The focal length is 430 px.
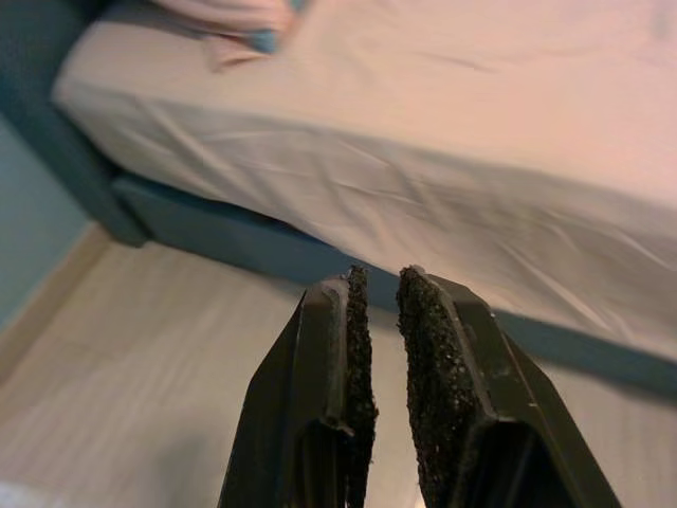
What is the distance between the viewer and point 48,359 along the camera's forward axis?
0.820m

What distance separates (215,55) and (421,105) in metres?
0.275

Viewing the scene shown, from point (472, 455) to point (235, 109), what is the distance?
0.511 metres

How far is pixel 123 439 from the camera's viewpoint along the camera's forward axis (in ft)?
2.449

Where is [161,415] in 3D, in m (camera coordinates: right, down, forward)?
(-0.318, 0.295, 0.761)

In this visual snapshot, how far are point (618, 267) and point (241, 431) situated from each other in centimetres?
51.7

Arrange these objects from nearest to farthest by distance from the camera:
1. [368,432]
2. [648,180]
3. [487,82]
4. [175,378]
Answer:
[368,432], [648,180], [487,82], [175,378]

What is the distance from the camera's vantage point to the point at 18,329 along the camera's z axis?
0.810 meters

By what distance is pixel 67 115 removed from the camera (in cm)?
64.6

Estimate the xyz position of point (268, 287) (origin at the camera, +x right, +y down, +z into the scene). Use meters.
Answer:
(-0.144, 0.076, 0.862)

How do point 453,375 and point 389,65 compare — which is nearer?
point 453,375

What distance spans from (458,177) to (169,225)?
58.3 centimetres

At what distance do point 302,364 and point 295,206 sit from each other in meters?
0.501

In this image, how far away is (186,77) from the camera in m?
0.544

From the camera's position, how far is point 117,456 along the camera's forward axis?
733mm

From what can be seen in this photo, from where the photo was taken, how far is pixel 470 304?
0.080m

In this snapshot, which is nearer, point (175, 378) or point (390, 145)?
point (390, 145)

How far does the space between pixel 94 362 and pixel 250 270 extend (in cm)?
33.7

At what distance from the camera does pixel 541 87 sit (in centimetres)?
49.5

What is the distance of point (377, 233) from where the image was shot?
543mm

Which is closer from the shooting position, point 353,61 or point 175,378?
point 353,61

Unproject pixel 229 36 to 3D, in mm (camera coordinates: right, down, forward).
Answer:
(-144, -277, 556)

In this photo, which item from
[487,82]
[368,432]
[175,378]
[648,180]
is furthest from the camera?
[175,378]
